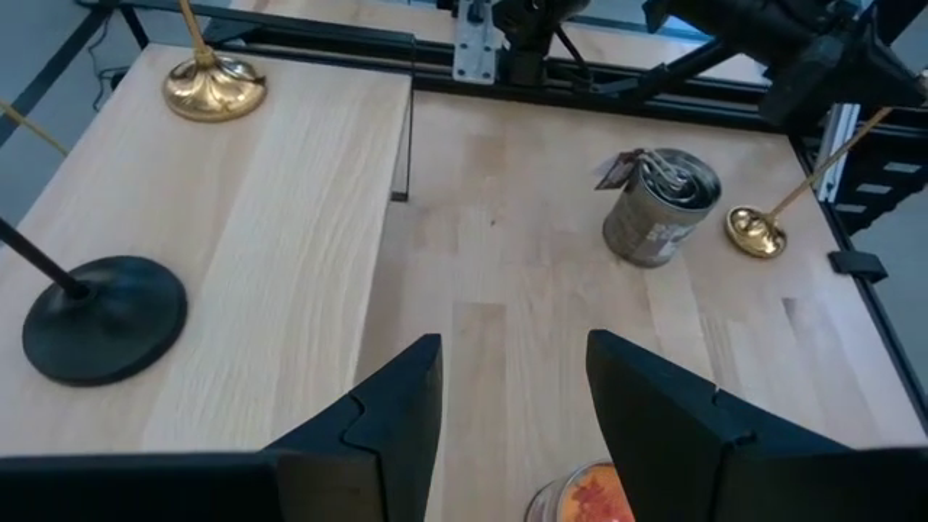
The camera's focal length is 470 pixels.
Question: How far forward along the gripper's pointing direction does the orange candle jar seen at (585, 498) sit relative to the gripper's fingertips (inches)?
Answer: 4.7

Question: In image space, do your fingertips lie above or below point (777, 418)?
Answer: above

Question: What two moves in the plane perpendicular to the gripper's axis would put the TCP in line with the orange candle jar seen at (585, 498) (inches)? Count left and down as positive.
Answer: [-2.3, 6.7]

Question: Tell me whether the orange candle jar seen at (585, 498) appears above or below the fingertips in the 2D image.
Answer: below

